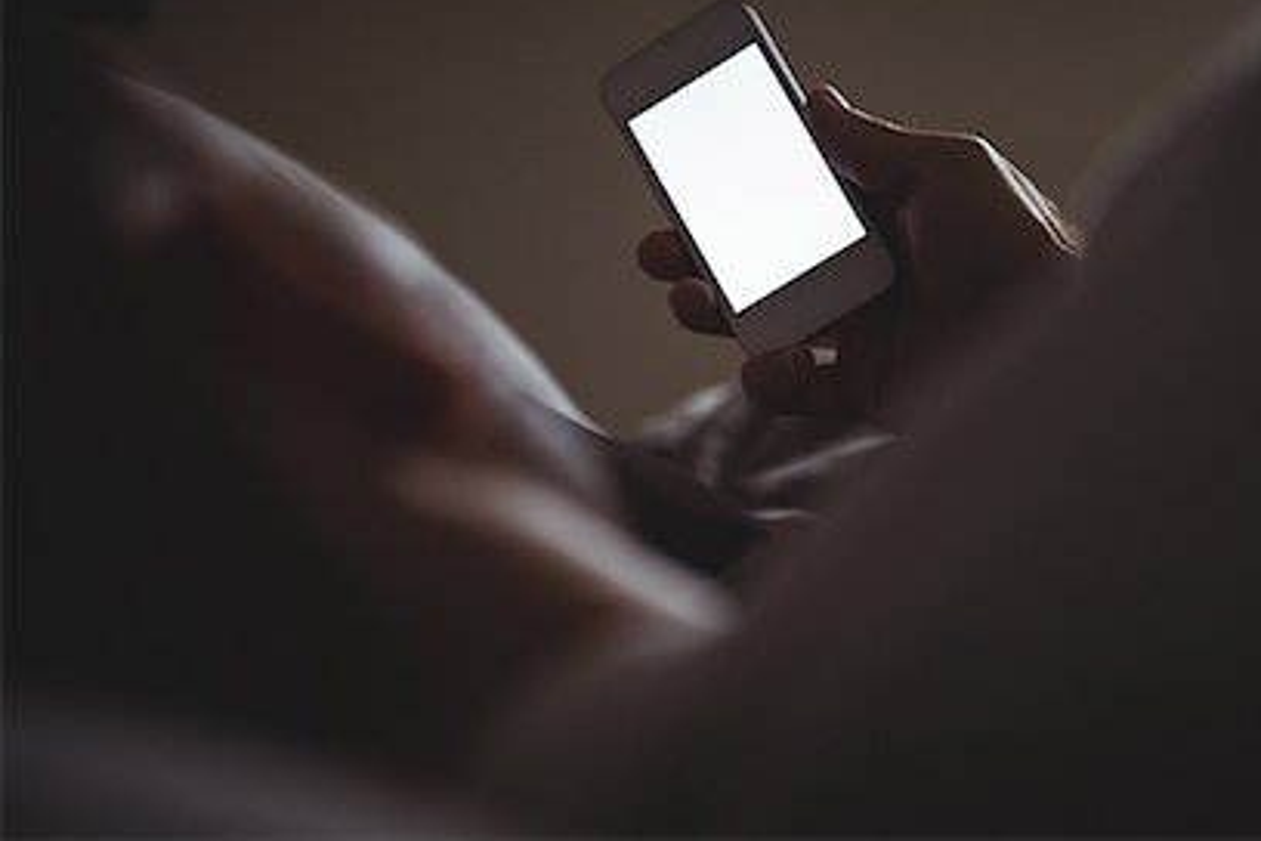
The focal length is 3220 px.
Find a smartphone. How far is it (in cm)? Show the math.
Pixel: (746, 177)
Edges: (669, 32), (826, 326)
Span in pixels = sqrt((826 - 669)^2 + (326 - 32)^2) = 333 px
True span: about 11.3 cm
Distance from the camera = focal length * true span / span in pixels = 3220 * 11.3 / 333 = 109.3 cm
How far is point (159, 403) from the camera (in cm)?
72.0
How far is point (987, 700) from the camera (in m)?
0.649
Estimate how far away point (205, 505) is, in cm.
71.4
